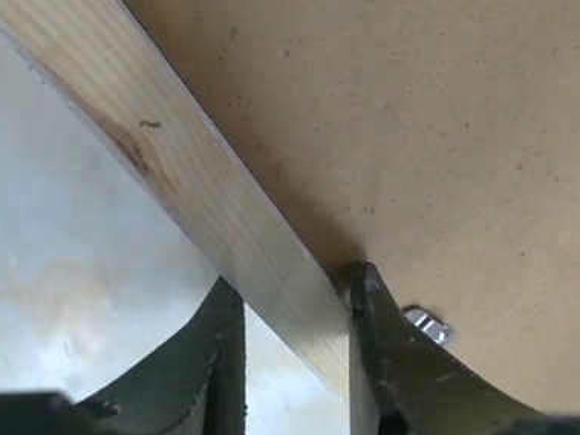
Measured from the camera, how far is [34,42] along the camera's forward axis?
0.104 m

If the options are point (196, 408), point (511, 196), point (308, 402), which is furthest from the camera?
point (308, 402)

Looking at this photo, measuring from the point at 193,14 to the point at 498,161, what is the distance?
0.081 m

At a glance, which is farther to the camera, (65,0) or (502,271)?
(502,271)

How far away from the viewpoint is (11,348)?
0.147 meters

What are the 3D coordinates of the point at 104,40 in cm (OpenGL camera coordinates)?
(-3.0, 2.9, -10.8)

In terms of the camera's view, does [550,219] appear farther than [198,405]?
Yes

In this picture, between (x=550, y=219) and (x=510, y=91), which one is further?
(x=550, y=219)

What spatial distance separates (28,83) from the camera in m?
0.116

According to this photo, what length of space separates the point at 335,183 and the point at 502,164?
0.043 meters

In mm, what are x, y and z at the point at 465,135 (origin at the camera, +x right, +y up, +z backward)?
(40, 19, -148)

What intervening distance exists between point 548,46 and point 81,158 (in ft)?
0.327

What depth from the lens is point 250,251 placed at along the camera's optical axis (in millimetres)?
139

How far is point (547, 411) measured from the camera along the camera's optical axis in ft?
0.740

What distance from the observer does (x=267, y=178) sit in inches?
5.48

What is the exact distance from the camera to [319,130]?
0.136 metres

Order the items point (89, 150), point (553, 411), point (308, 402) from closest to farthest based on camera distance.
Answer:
point (89, 150), point (308, 402), point (553, 411)

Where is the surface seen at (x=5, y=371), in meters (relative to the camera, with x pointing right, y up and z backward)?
(-0.064, -0.034, -0.150)

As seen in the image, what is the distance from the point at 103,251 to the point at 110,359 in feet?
0.102

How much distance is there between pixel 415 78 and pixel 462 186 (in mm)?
34

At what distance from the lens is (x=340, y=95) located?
13.2cm

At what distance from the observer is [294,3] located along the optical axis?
0.118 m

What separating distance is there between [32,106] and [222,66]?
0.035 metres
